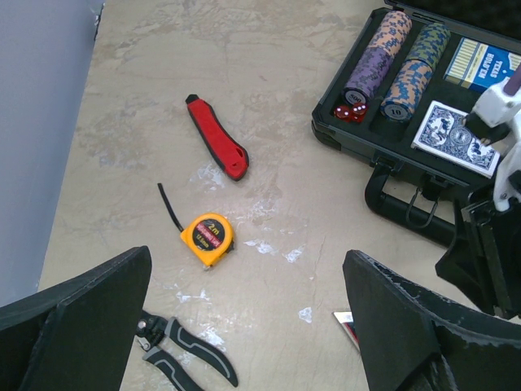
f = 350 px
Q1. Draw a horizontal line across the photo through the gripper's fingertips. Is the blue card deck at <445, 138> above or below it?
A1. The blue card deck at <445, 138> appears above the gripper's fingertips in the photo.

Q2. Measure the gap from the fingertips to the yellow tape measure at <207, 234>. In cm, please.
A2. 28.6 centimetres, roughly.

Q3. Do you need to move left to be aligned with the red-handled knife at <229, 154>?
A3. yes

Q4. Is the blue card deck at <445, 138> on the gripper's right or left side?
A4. I'm going with right.

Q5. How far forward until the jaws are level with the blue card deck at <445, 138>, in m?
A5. Around 0.235 metres forward.

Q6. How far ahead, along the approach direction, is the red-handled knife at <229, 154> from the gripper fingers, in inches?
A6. Approx. 10.6 inches.

